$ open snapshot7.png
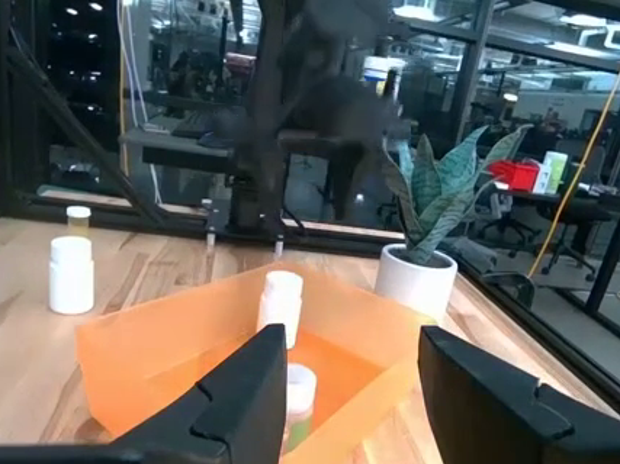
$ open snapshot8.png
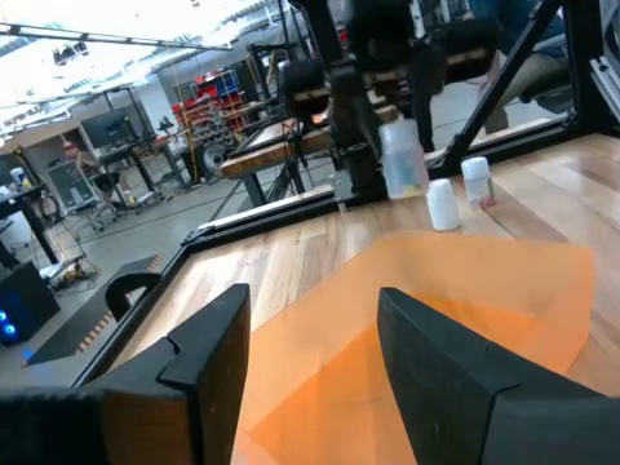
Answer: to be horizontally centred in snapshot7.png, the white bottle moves right.
